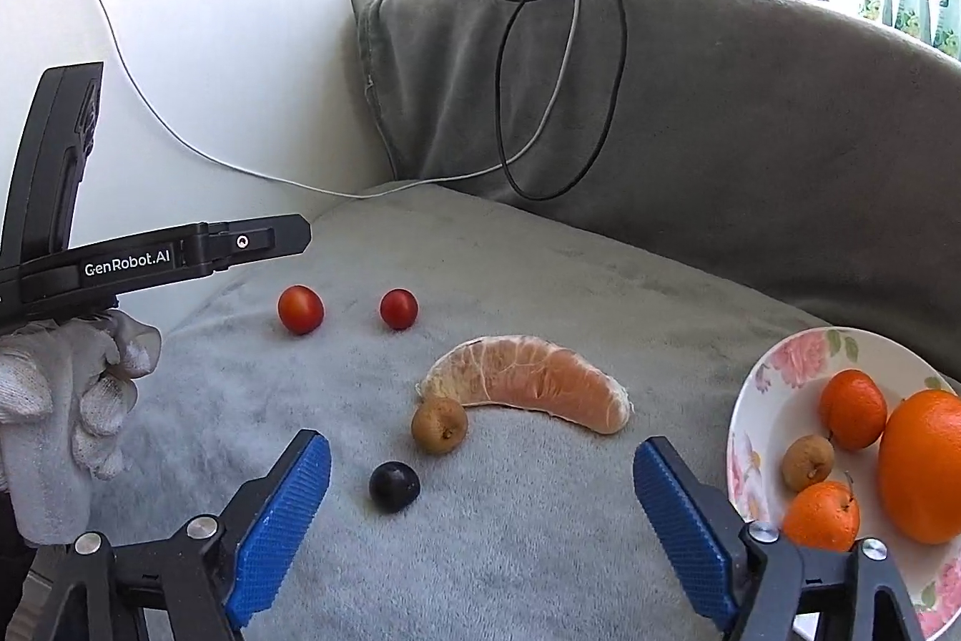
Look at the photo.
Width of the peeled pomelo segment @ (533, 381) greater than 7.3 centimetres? no
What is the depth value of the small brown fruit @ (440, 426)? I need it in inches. 8
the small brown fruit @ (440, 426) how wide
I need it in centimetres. 3
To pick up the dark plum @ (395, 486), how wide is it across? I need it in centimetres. 2
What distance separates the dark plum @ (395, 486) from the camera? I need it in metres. 0.19
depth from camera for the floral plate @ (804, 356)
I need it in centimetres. 19
